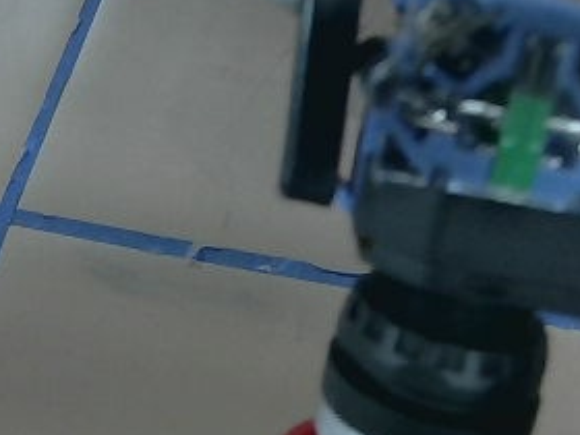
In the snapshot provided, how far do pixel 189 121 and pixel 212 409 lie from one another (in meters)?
0.163

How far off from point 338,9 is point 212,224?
1.090 ft

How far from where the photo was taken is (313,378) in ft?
1.539

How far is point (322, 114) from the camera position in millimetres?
193

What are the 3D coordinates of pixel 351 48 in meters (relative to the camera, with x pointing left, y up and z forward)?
(-0.012, 0.033, 0.187)

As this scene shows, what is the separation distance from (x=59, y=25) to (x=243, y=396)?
0.837 ft

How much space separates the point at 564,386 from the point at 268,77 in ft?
0.767

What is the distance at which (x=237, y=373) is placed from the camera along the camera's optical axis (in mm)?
473

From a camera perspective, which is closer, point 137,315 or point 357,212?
point 357,212

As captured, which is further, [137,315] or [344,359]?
[137,315]

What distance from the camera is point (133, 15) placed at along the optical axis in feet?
1.879

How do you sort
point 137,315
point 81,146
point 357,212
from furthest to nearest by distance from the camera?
1. point 81,146
2. point 137,315
3. point 357,212

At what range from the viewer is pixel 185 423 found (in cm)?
46.5

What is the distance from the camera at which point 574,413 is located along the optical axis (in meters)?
0.450

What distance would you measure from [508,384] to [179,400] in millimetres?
277

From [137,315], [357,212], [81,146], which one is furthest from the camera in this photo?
[81,146]

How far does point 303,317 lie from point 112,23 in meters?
0.219

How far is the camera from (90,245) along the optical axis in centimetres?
51.0

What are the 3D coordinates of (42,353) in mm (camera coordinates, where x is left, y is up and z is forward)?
(123, -67, 487)

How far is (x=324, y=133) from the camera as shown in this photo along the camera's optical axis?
195 millimetres

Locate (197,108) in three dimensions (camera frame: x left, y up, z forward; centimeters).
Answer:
(5.2, 6.1, 54.1)

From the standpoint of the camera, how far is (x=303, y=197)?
20.6cm
